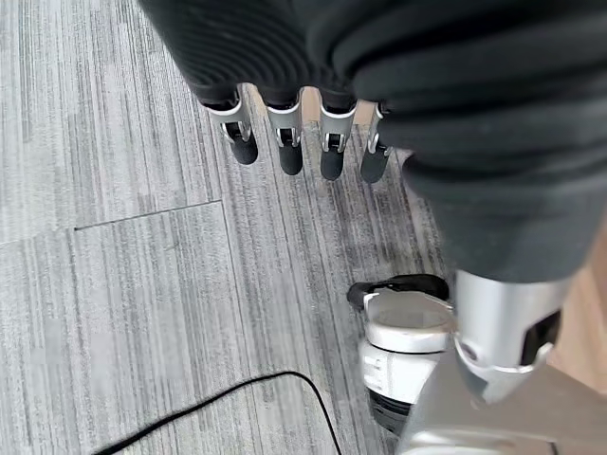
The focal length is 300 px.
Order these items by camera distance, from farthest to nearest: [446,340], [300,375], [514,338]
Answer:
[300,375] > [446,340] > [514,338]

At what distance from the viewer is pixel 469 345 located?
76 mm

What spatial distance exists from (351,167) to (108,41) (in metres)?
0.623

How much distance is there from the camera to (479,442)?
0.154 meters

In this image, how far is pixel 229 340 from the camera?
586 millimetres

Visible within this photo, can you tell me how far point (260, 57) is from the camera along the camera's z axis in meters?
0.069

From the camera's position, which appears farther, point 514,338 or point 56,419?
point 56,419

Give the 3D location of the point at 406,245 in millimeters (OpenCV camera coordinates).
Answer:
(190, 4, 592)

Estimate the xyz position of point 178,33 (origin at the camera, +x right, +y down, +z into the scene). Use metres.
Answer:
(-0.029, -0.046, 0.065)

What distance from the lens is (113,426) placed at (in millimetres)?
577

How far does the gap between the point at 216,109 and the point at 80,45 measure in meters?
0.835

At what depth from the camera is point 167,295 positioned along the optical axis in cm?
59.8

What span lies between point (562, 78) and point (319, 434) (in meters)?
0.648

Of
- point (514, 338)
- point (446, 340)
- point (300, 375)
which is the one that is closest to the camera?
point (514, 338)

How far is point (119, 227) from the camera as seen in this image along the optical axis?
616mm

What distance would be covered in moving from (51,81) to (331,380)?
0.893m

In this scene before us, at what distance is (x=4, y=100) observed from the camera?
67.0 cm

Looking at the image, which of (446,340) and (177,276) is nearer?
(446,340)

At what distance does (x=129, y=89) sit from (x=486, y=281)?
2.663ft

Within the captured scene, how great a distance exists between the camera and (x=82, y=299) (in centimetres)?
60.4

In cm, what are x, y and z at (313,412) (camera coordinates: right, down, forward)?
(0.5, 32.4, 56.7)

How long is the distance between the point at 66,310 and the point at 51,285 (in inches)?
2.44

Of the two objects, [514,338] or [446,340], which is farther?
[446,340]
